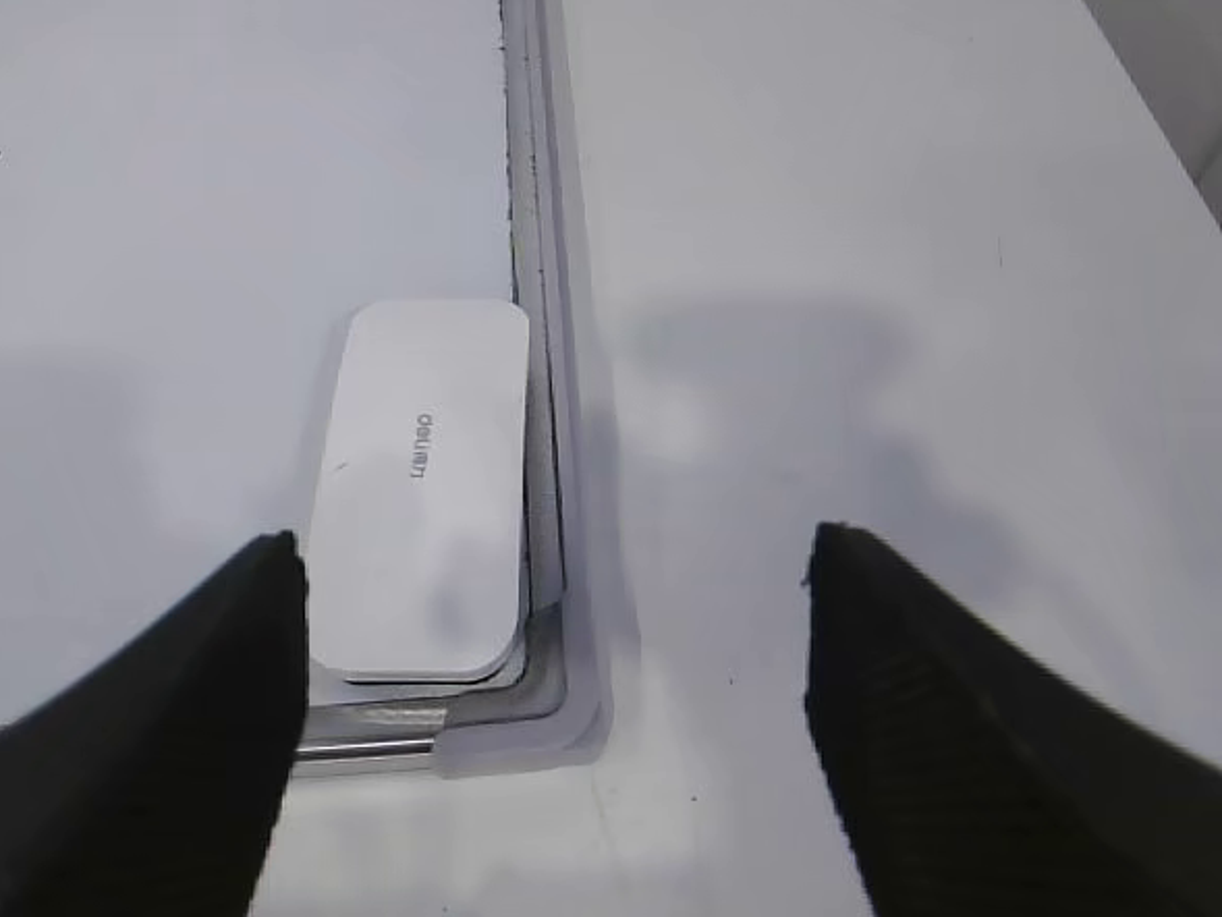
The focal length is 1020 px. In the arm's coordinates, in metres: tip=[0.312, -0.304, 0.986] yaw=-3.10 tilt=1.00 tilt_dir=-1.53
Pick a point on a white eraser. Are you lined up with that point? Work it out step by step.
White eraser: pixel (424, 513)
Where the gripper would land if lowered vertically: (544, 849)
Offset right in the picture: about -0.034 m
Offset up in the picture: about 0.088 m
Picture right, in the arm's axes = (cos(yaw), sin(yaw)) = (cos(-3.10), sin(-3.10)) = (-0.999, -0.042)
Picture up, in the arm's axes = (-sin(yaw), cos(yaw)) = (0.042, -0.999)
Move = offset right * picture right + offset up * picture up = -0.034 * (-0.999, -0.042) + 0.088 * (0.042, -0.999) = (0.038, -0.086) m
New position = tip + move = (0.312, -0.304) + (0.038, -0.086) = (0.350, -0.390) m
Distance to move = sqrt(0.038^2 + (-0.086)^2) = 0.094 m
Lined up (within 0.02 m)? 0.094 >= 0.02, so no
